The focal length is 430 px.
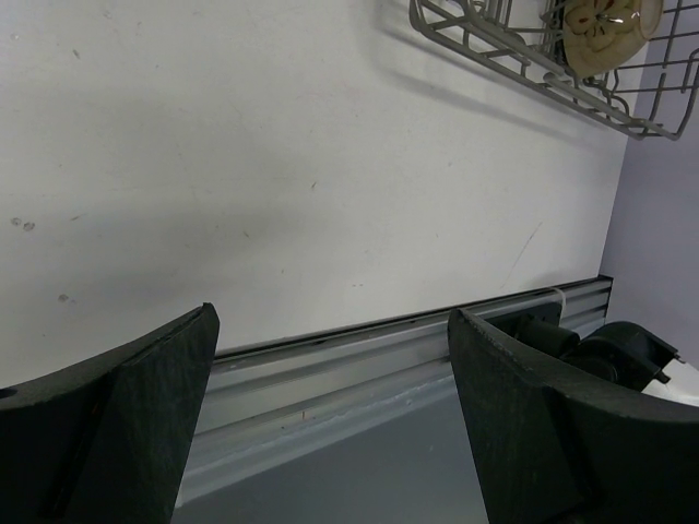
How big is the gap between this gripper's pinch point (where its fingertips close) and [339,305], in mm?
187

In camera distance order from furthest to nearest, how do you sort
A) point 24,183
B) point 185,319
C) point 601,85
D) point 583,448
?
1. point 601,85
2. point 24,183
3. point 185,319
4. point 583,448

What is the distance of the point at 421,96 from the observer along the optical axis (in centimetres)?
33.8

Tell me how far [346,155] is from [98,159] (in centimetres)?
15.8

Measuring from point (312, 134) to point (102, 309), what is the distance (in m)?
0.166

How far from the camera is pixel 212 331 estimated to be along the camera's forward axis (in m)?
0.146

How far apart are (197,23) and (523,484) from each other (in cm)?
25.1

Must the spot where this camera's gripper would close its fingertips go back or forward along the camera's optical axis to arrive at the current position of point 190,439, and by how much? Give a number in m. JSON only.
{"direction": "back", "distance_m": 0.023}

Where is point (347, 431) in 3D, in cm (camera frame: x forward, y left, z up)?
(37.1, 0.0, -14.5)

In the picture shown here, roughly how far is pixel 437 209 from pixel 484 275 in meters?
0.116

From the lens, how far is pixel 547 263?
544mm

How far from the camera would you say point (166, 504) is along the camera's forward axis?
0.362 feet

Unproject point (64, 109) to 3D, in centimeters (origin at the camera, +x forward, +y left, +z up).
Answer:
(19.9, 13.3, 7.3)

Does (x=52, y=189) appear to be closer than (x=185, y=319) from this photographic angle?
No

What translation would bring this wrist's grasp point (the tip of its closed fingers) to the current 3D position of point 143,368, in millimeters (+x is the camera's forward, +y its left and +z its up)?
(-52, 41, -6)

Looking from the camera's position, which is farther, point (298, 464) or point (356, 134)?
point (298, 464)

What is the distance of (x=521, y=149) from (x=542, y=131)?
43mm

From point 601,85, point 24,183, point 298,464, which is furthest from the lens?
point 601,85

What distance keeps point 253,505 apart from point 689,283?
2.150ft

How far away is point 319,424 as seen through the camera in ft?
1.140

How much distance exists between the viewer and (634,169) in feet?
2.103

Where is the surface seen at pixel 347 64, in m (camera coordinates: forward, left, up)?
(0.289, 0.000, 0.136)

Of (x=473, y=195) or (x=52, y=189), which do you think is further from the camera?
(x=473, y=195)

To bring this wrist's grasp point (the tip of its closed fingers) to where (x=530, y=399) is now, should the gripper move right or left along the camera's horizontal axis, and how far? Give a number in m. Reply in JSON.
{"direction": "right", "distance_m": 0.042}

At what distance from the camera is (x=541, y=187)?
489mm

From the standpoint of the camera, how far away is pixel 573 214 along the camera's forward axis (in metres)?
0.558

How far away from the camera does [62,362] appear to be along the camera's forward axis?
222 millimetres
